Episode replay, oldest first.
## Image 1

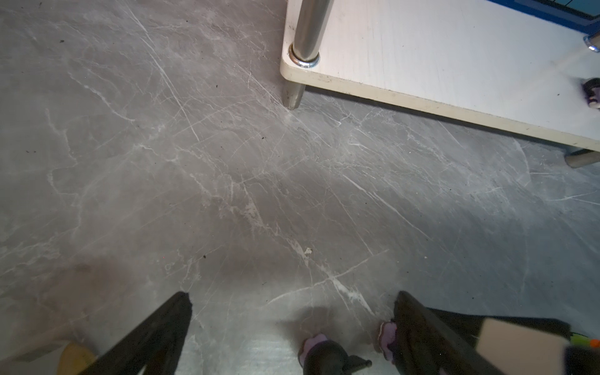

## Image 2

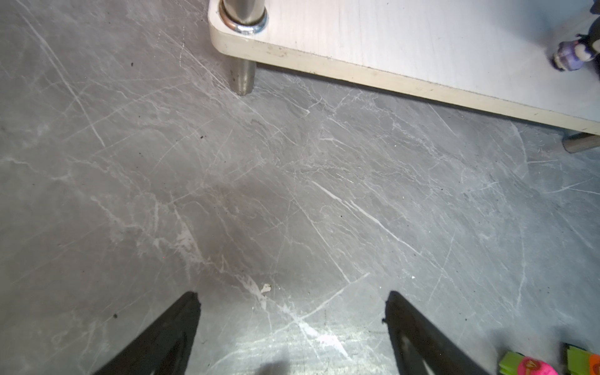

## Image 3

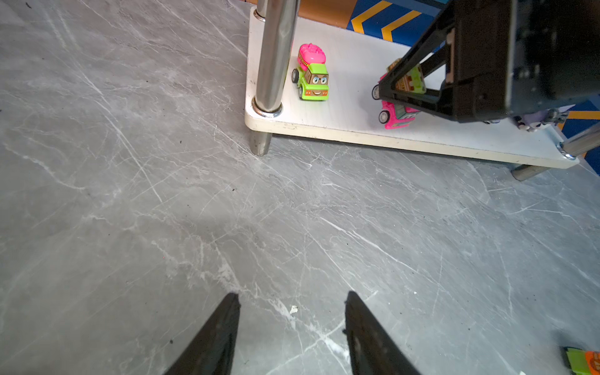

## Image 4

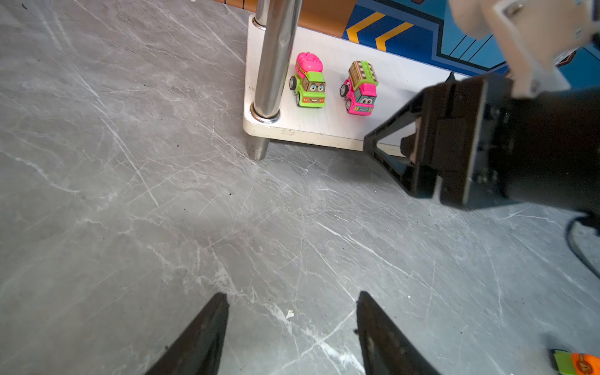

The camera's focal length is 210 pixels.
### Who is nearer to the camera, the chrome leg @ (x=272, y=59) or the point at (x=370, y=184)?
the chrome leg @ (x=272, y=59)

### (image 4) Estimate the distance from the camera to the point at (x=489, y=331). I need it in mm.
239 millimetres

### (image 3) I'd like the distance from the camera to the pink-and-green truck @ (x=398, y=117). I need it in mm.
196 millimetres

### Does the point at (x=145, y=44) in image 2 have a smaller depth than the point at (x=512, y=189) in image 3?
yes

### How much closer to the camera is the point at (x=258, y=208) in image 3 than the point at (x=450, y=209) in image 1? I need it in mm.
36 millimetres

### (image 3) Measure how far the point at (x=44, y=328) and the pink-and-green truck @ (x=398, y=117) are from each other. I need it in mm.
316 millimetres

